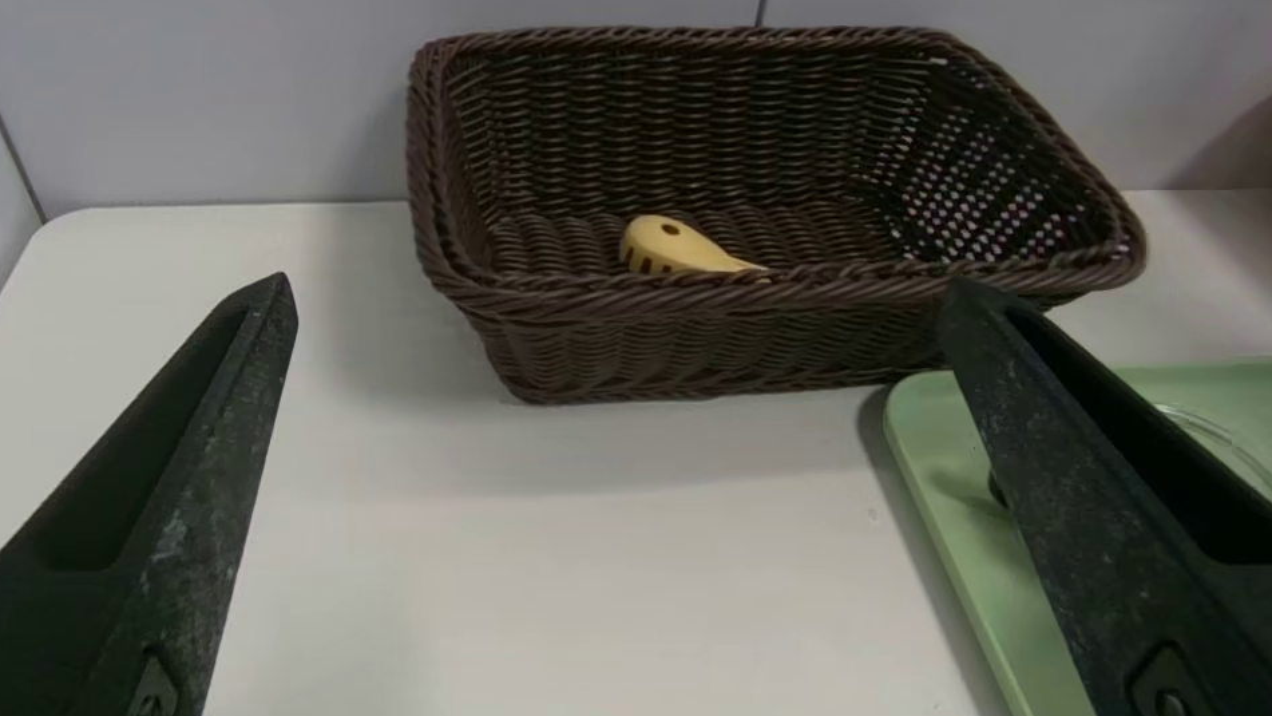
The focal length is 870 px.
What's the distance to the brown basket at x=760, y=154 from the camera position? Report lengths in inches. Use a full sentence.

Along the camera's viewing axis, the brown basket at x=760, y=154 is 19.1 inches out.

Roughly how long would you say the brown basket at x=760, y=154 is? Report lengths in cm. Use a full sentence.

The actual length of the brown basket at x=760, y=154 is close to 29.8 centimetres.

